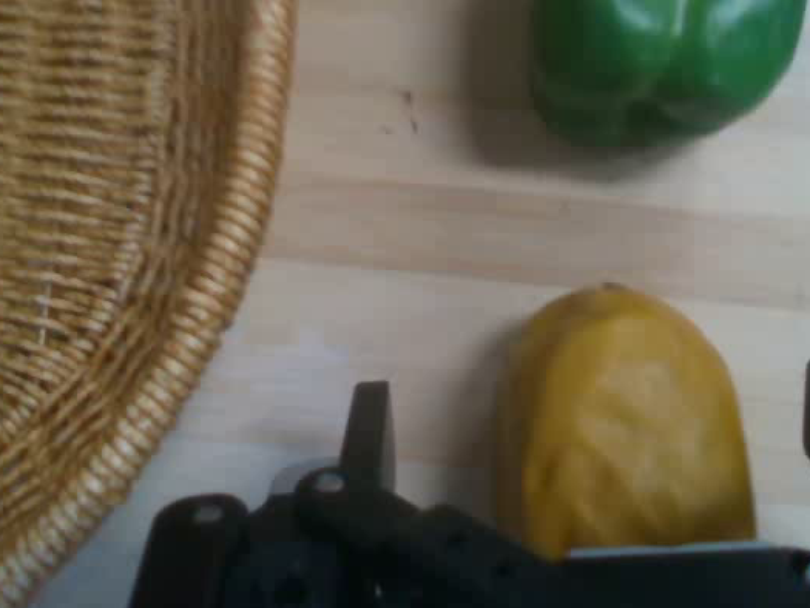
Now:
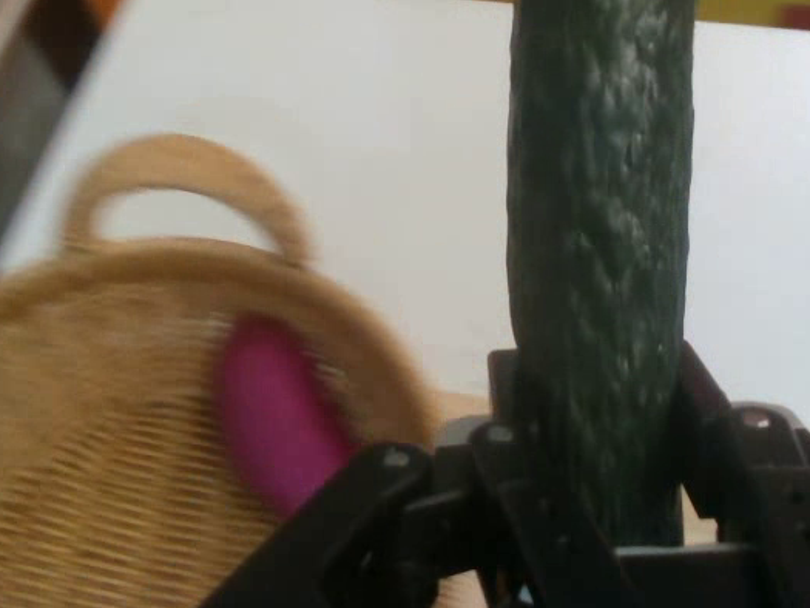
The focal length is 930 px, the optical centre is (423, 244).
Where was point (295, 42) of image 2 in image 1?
out of view
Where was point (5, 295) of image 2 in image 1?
out of view
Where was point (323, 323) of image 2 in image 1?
out of view
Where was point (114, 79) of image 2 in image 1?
out of view
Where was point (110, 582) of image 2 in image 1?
out of view
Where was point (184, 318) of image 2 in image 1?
out of view
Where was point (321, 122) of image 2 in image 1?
out of view
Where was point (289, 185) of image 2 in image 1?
out of view
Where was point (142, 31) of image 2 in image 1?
out of view
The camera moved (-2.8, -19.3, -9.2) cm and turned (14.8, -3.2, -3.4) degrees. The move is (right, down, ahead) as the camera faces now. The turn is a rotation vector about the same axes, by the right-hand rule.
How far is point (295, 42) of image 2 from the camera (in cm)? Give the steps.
Match in image 1: out of view, so can't triangulate
Depth ≈ 54.9 cm
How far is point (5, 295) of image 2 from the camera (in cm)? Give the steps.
Match in image 1: out of view, so can't triangulate
Depth ≈ 39.3 cm
